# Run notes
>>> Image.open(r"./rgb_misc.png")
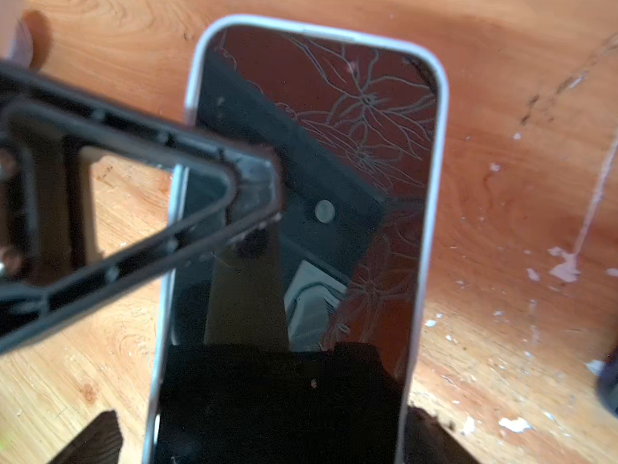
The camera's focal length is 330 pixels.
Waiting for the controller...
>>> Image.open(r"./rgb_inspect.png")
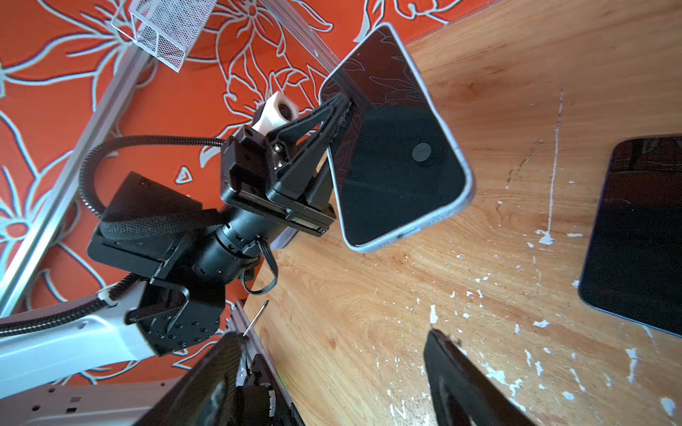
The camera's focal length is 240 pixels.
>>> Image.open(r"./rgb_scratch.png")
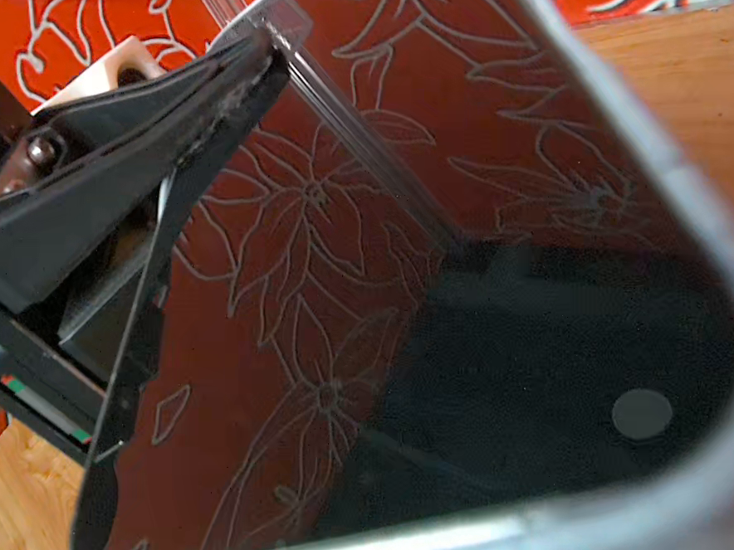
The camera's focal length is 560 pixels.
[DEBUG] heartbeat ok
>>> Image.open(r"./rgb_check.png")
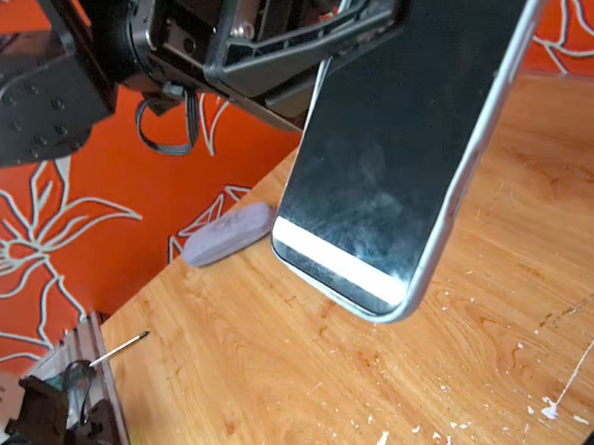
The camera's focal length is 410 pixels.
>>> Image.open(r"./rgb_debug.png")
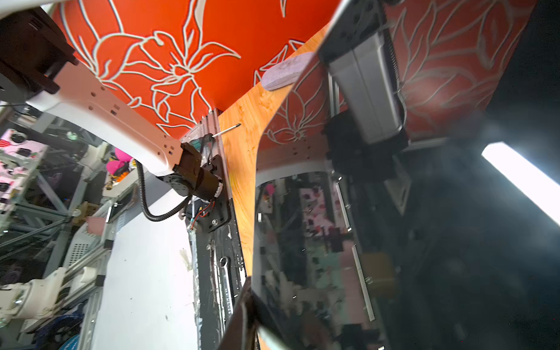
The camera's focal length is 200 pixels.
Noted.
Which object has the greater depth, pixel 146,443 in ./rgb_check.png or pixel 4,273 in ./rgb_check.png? pixel 4,273 in ./rgb_check.png
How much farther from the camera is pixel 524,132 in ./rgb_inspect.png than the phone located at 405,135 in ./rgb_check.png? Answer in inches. 5.5 in
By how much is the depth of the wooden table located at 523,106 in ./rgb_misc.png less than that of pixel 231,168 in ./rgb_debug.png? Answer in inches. 12.7 in
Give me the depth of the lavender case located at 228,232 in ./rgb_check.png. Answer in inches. 25.0 in
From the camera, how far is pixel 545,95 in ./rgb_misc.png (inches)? 7.7 in
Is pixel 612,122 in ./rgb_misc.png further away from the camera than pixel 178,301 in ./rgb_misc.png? yes
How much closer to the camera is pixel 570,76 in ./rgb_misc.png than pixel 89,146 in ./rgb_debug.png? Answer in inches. 31.9 in
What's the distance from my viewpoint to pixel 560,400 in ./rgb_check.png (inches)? 12.3 in
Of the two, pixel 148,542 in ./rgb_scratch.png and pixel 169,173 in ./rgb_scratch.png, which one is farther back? pixel 169,173 in ./rgb_scratch.png
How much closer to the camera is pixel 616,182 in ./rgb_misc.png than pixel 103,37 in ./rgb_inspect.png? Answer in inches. 11.1 in
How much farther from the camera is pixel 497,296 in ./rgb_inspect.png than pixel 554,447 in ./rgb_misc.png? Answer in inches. 3.0 in
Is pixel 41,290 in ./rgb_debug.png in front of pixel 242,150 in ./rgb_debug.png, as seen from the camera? no
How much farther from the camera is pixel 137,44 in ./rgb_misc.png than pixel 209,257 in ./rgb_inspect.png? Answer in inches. 1.6 in
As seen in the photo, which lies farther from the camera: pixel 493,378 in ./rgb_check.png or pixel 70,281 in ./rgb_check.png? pixel 70,281 in ./rgb_check.png
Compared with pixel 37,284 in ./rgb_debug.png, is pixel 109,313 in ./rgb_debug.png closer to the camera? yes
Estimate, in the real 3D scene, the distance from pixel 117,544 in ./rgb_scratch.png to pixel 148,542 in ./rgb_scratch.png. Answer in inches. 0.2 in
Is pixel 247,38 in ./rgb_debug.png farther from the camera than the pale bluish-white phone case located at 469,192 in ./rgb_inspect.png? yes
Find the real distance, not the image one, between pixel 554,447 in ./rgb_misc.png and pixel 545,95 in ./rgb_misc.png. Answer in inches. 6.5 in
